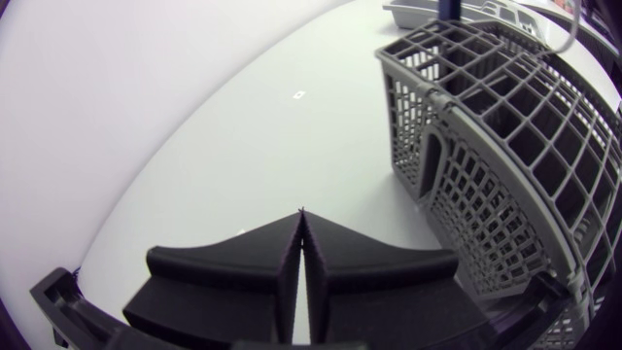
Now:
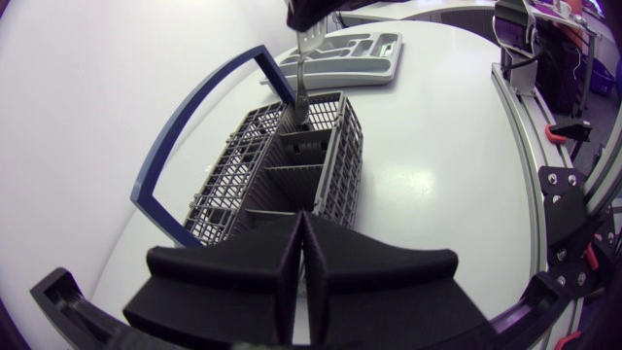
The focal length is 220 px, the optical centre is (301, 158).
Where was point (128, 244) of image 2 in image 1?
[148, 185]
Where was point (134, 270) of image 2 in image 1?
[149, 229]
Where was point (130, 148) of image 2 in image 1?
[176, 58]
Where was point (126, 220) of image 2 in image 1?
[153, 150]
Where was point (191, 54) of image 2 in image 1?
out of view
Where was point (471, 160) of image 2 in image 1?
out of view
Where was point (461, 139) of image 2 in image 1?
out of view
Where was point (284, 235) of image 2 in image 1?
on the gripper
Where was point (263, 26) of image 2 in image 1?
out of view
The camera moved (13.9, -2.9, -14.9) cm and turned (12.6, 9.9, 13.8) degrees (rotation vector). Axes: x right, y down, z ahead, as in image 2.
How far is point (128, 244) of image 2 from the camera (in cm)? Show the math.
Same point in image 1: (148, 185)
Lens distortion: too large to triangulate
Depth ≈ 43.4 cm
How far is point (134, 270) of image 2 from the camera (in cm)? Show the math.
Same point in image 1: (149, 229)
Lens distortion: too large to triangulate
Depth ≈ 35.7 cm
